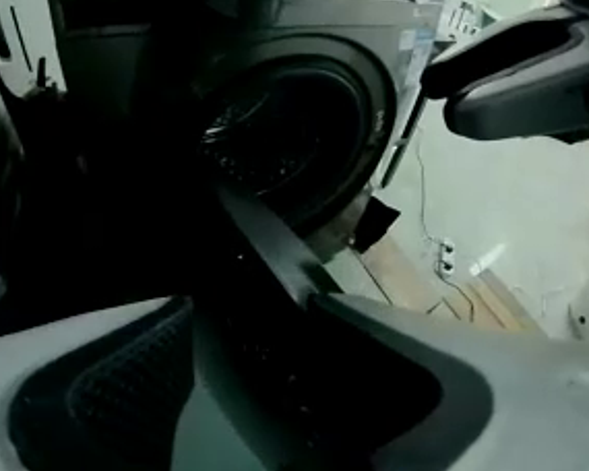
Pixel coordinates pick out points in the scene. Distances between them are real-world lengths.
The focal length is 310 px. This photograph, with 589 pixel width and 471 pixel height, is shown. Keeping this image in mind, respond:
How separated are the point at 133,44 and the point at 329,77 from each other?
290 mm

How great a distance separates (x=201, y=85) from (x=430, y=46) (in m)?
0.430

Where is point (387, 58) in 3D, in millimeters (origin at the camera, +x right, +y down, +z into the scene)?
(159, -275, 443)

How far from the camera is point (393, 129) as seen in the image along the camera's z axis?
60.5 cm

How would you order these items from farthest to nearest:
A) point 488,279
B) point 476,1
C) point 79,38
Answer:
point 476,1, point 488,279, point 79,38

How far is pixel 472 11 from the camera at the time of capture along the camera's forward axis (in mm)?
4234

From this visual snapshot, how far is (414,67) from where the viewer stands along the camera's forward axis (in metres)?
0.495

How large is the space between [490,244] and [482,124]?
1.798 m

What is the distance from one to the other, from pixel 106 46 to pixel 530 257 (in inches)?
82.21

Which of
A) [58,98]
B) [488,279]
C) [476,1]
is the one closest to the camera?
[58,98]

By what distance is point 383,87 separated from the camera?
502mm

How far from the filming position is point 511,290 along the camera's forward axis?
139.8 centimetres

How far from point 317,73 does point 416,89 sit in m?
0.255

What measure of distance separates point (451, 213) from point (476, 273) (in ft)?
1.489

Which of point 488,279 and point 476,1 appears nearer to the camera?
point 488,279

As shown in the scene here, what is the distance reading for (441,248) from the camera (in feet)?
4.992

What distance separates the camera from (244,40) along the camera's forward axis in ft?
1.026

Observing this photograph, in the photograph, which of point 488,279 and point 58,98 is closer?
point 58,98

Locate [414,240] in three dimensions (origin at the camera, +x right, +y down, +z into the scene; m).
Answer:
(0.582, 0.040, 1.531)

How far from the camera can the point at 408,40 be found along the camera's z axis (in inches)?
17.22

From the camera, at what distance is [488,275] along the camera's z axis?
1.400 meters

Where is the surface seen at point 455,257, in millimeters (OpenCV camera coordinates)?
(796, 133, 1534)
